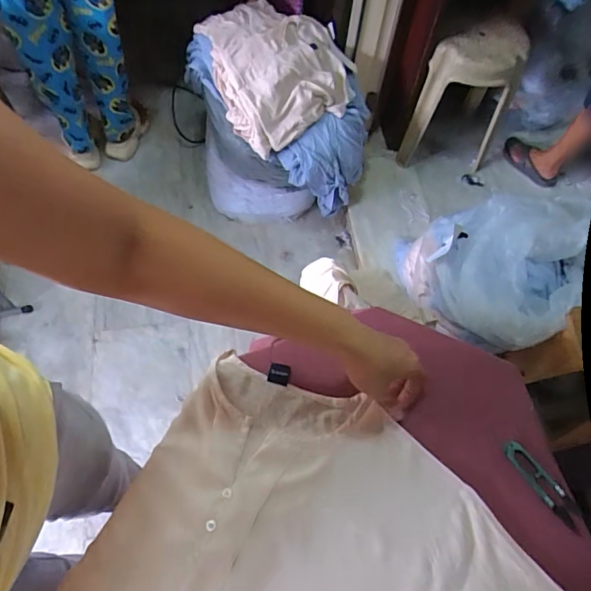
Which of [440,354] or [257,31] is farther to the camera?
[257,31]

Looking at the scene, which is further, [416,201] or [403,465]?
[416,201]

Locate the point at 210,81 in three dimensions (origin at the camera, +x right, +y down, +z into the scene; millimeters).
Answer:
(-264, -666, 1405)

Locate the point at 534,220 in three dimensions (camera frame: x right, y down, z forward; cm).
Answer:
(60.7, -18.9, 115.7)

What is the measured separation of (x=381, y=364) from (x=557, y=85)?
178.7 centimetres

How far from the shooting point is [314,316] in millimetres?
402

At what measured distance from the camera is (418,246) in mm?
1369

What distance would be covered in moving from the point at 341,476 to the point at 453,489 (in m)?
0.116

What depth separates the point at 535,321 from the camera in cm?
107.9

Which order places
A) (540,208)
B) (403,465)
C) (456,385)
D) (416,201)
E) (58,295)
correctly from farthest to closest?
(416,201) > (58,295) > (540,208) > (456,385) > (403,465)

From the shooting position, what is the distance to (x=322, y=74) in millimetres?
1366

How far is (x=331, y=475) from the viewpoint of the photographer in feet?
1.564

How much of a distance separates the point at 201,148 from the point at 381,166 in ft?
2.383

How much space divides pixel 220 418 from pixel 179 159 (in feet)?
5.044

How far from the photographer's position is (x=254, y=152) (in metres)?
1.352

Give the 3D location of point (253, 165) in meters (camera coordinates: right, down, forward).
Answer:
(-0.133, -0.405, 1.405)

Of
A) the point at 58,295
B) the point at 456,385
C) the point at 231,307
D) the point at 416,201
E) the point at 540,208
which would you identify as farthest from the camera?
the point at 416,201

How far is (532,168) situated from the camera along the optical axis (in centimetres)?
176.3

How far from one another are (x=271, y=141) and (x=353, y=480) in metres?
1.050

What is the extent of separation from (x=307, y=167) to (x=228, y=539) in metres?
1.122

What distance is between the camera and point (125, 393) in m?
1.354

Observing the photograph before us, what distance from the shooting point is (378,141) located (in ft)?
5.826

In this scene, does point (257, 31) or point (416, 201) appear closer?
point (257, 31)
